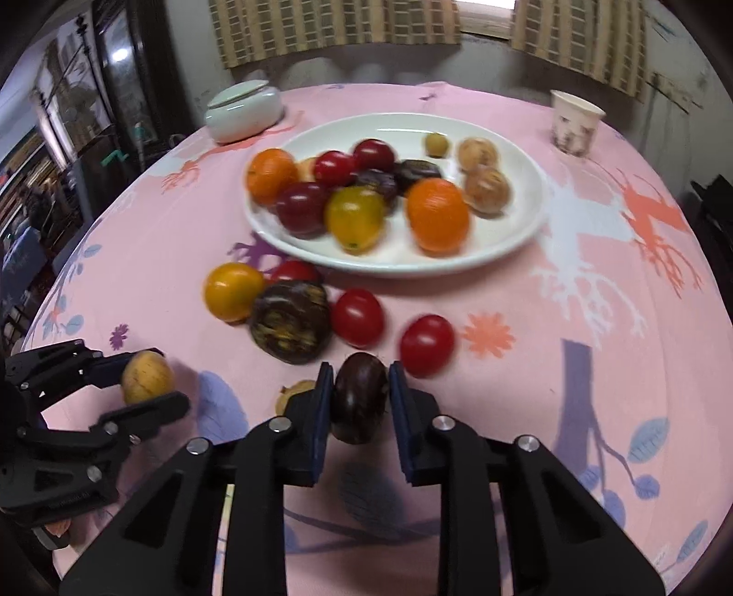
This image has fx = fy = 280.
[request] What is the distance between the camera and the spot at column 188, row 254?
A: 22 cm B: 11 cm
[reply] A: 22 cm
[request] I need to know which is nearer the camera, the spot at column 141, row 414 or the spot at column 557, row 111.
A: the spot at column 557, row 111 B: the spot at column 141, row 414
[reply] B: the spot at column 141, row 414
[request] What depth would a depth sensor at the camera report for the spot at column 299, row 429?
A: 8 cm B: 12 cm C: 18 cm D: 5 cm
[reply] A: 8 cm
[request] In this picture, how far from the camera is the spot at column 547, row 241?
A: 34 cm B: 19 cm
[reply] B: 19 cm
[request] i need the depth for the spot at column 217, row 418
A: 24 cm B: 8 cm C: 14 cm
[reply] C: 14 cm
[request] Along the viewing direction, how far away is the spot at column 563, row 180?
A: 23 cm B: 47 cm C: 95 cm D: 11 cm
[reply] A: 23 cm
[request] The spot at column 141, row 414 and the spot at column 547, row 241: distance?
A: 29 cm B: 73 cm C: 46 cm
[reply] A: 29 cm
